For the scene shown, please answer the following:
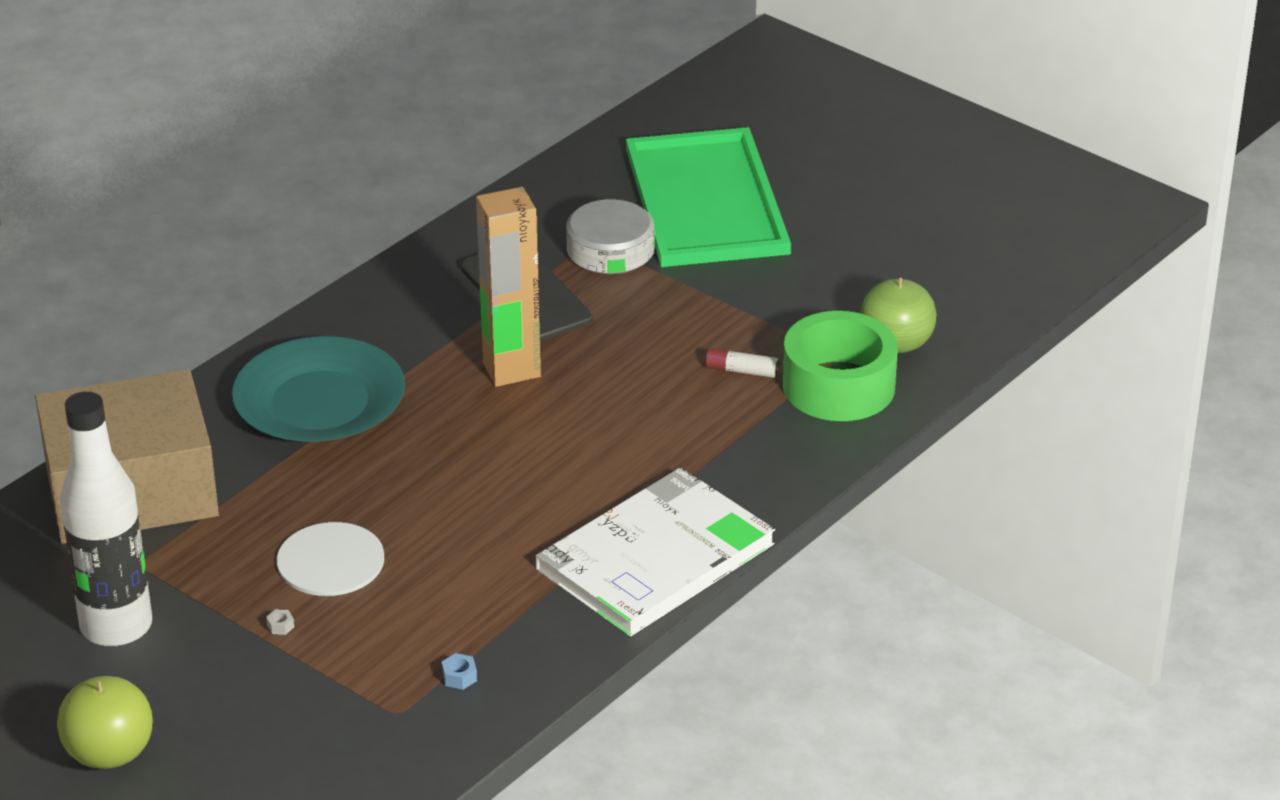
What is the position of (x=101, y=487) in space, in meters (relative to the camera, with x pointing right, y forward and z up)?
(-0.428, 2.380, -0.070)

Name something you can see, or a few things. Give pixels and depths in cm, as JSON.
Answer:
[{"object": "book", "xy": [655, 551], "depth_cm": 253.7}, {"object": "nut", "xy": [459, 665], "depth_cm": 244.2}]

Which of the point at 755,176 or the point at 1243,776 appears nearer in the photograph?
the point at 755,176

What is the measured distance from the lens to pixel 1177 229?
116.04 inches

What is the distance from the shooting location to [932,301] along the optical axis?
2.768 meters

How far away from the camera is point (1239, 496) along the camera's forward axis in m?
3.644

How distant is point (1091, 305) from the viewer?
9.396 feet

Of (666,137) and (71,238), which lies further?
(71,238)

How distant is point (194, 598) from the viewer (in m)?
2.516

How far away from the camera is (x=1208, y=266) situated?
9.913 ft

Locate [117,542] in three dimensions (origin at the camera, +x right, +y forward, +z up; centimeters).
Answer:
(-42.1, 240.8, -11.5)

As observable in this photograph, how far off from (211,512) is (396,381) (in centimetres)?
22.9

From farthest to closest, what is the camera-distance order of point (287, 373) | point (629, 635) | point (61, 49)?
1. point (61, 49)
2. point (287, 373)
3. point (629, 635)

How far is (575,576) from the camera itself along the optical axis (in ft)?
8.241

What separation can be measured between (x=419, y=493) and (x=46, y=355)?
1.382m

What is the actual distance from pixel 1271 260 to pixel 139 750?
215.2 cm

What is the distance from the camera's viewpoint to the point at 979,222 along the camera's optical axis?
295.4 cm

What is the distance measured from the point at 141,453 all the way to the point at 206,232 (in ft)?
5.191
